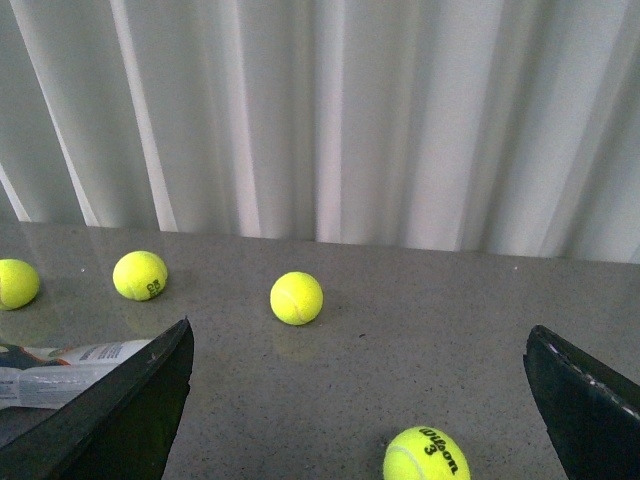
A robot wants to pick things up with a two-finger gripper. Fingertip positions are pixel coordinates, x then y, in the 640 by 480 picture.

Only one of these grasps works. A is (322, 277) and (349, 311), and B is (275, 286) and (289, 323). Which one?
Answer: B

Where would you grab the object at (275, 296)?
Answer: [[268, 307], [324, 291]]

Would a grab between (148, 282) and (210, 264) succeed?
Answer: No

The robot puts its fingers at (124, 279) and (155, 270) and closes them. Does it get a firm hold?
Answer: No

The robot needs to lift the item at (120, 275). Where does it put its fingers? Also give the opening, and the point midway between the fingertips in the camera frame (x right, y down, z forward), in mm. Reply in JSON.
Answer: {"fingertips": [[107, 286], [172, 268]], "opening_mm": 87, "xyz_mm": [-250, 45, 554]}

